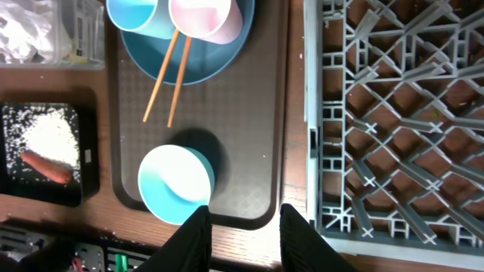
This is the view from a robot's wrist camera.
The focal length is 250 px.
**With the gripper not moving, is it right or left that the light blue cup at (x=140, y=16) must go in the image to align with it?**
right

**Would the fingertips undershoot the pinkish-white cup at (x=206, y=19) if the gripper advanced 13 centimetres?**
yep

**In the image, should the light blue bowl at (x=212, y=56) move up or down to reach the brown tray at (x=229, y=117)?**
down

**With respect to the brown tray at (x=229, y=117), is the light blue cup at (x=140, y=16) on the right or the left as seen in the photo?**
left

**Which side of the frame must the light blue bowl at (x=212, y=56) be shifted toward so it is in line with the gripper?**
right

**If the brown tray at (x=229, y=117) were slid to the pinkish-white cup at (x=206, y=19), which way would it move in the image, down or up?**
up

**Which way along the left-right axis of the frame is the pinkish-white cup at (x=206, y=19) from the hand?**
left

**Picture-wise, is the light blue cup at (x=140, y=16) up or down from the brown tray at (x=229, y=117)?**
up

